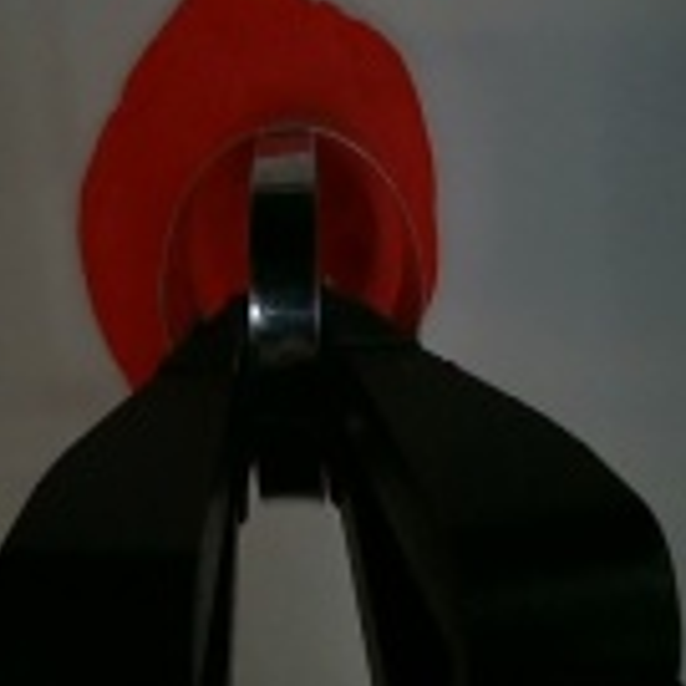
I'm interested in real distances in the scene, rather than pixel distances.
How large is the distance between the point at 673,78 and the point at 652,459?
0.076 metres

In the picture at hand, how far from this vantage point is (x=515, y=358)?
219 millimetres

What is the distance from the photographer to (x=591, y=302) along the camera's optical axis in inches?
8.60

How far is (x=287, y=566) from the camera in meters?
0.220

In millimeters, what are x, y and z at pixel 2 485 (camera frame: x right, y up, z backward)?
(-92, -29, -210)

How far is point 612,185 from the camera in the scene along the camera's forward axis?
21.2 cm

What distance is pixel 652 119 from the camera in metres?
0.210

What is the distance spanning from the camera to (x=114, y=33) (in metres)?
0.189

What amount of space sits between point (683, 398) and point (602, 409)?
22 mm

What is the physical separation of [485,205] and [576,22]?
41 millimetres

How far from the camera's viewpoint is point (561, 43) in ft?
0.667

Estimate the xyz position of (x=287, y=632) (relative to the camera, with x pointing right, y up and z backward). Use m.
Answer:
(-0.016, -0.059, -0.224)

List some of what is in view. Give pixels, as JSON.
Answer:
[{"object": "small round metal cookie cutter", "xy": [287, 226]}, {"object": "flat red dough", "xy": [180, 119]}]

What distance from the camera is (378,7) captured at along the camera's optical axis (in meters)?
0.196
